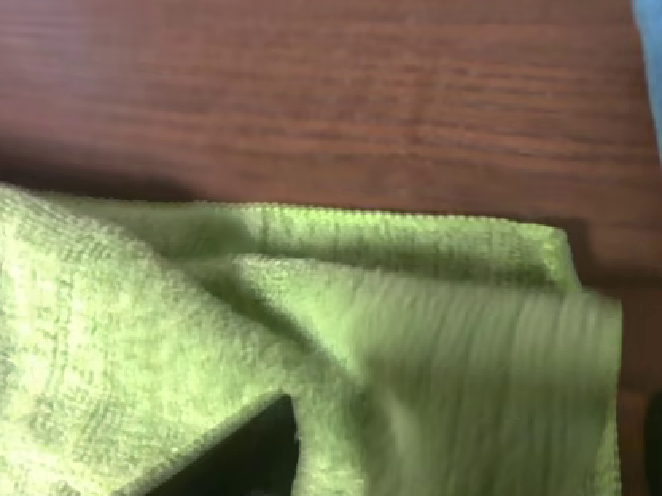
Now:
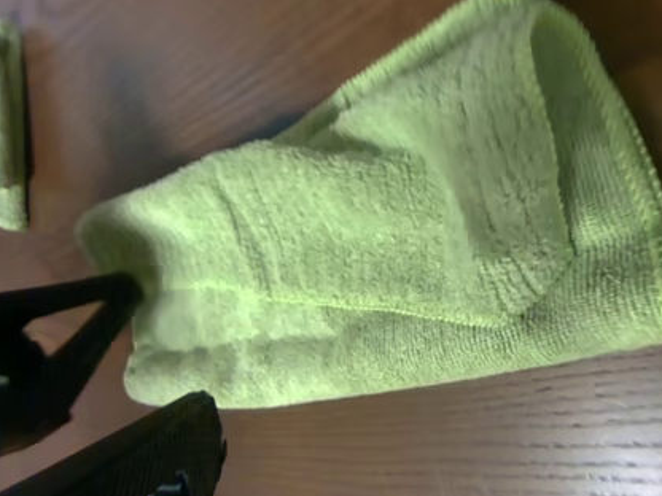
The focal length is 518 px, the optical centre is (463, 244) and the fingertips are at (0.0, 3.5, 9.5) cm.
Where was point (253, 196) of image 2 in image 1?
[58, 290]
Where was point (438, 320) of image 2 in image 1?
out of view
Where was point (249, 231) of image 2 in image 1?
[10, 330]
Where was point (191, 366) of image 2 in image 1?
out of view
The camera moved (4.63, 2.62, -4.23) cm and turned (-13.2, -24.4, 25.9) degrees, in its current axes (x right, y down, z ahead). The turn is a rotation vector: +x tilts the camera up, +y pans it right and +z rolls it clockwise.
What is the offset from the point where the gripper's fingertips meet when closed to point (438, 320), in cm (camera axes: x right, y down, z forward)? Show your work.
Same point in image 1: out of view, so can't triangulate
Depth ≈ 16.4 cm
Right of the camera = (x − centre x) × depth / focal length = (438 − 463) × 16.4 / 518 = -0.8 cm
Down from the camera = (y − centre y) × depth / focal length = (320 − 244) × 16.4 / 518 = 2.4 cm
From the fingertips = (right, down, depth) − fingertips = (-0.8, 2.4, 16.4) − (0.0, 3.5, 9.5) = (-0.8, -1.1, 6.9) cm
Between the fingers? no
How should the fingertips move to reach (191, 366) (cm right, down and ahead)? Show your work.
Same point in image 1: out of view, so can't triangulate
Depth ≈ 25.4 cm
Right of the camera = (x − centre x) × depth / focal length = (191 − 463) × 25.4 / 518 = -13.3 cm
Down from the camera = (y − centre y) × depth / focal length = (366 − 244) × 25.4 / 518 = 6.0 cm
From the fingertips = (right, down, depth) − fingertips = (-13.3, 6.0, 25.4) − (0.0, 3.5, 9.5) = (-13.3, 2.5, 15.9) cm
Between the fingers? no
